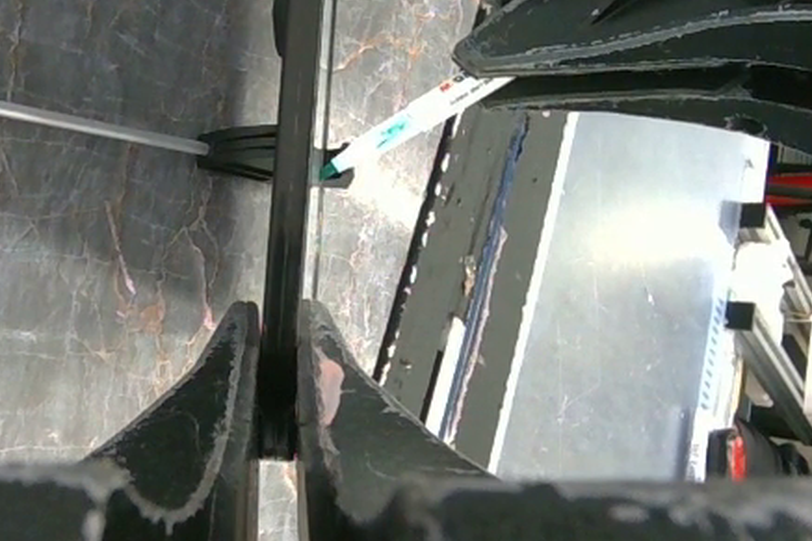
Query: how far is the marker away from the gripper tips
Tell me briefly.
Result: From the end effector fingertips to the marker it is 4.8 inches.
